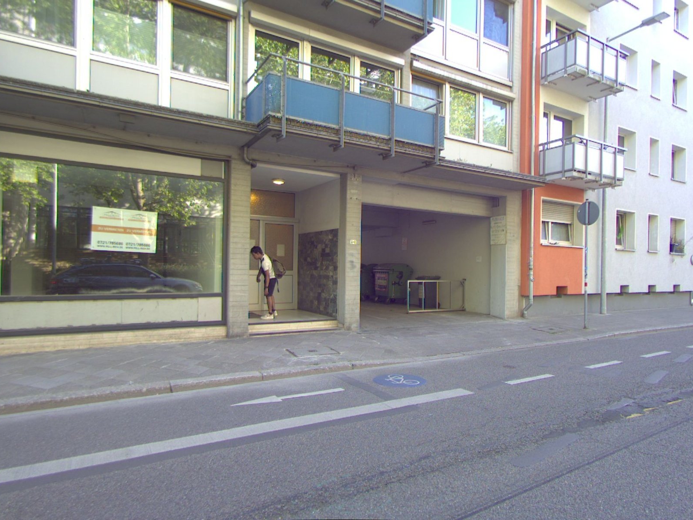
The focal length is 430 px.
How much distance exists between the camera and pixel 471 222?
13.4 m

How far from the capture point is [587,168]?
1201 centimetres

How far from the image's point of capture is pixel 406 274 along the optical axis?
51.0 ft

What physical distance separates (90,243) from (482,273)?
10.3 m

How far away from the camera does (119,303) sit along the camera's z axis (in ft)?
23.9

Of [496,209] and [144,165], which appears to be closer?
[144,165]

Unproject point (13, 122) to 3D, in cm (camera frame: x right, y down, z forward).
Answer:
(-509, -202, 651)

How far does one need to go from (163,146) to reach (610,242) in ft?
46.8

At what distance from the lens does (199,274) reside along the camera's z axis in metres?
9.68

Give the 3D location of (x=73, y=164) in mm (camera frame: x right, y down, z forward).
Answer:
(-4491, -1512, 7011)

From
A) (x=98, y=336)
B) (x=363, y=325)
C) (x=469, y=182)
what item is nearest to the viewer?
(x=98, y=336)

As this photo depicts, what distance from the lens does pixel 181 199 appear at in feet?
36.1

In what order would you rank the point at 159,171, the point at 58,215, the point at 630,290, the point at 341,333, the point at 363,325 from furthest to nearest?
1. the point at 58,215
2. the point at 630,290
3. the point at 363,325
4. the point at 341,333
5. the point at 159,171

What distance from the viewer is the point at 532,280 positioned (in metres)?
12.5

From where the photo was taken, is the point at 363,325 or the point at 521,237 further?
the point at 521,237

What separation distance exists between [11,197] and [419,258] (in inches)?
478

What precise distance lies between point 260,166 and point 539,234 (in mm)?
9042

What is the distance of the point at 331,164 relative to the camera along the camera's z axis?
30.6 feet

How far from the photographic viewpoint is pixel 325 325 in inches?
375

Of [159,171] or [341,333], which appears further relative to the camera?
[341,333]

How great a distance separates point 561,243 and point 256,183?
30.7ft

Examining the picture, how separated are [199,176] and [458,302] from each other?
895cm

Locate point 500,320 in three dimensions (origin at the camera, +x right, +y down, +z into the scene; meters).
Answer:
(4.08, 1.54, 11.33)
